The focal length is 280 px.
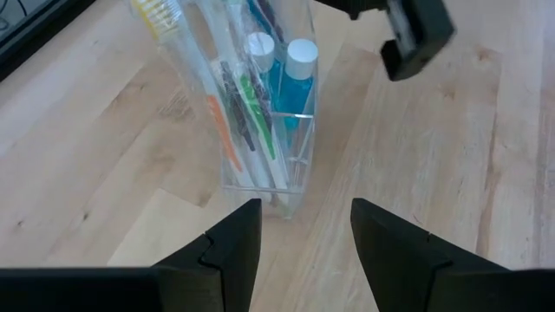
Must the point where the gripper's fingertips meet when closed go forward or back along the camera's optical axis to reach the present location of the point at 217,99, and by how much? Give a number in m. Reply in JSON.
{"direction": "forward", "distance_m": 0.054}

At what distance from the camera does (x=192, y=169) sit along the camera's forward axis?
10.24 inches

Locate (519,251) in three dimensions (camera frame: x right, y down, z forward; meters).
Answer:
(0.213, 0.083, 0.247)

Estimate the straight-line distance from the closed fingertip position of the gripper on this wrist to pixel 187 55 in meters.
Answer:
0.10

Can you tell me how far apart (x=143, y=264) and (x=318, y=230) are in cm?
14.7

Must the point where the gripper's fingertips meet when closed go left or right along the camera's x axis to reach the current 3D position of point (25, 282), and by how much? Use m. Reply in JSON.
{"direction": "left", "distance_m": 0.043}

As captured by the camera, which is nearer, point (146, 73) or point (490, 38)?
point (146, 73)

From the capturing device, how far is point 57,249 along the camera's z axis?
0.22 meters

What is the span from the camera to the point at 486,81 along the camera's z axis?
0.33 m

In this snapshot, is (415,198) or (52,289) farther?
(415,198)

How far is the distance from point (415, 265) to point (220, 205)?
0.664ft

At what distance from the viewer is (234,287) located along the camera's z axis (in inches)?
2.68

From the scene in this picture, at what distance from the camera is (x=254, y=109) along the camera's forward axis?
171 millimetres

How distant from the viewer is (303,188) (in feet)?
0.83

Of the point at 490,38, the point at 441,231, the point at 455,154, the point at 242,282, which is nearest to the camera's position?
the point at 242,282

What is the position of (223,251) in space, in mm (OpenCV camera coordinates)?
(-13, 22, 65)

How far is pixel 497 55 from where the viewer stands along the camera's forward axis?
1.136 ft

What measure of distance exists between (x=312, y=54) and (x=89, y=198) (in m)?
0.22

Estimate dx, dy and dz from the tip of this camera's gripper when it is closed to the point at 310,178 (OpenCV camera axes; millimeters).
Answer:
(19, -1, 155)

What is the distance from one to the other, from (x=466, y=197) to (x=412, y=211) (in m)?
0.06

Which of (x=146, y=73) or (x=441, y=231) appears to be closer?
(x=441, y=231)

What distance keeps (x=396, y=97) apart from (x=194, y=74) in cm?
23.6

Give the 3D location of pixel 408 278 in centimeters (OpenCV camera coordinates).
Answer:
(3.1, 2.9, 6.7)

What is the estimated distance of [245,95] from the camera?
0.17 metres

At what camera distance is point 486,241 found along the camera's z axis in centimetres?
24.9

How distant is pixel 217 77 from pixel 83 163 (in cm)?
18.0

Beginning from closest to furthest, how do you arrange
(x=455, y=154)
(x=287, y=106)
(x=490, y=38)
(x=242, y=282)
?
1. (x=242, y=282)
2. (x=287, y=106)
3. (x=455, y=154)
4. (x=490, y=38)
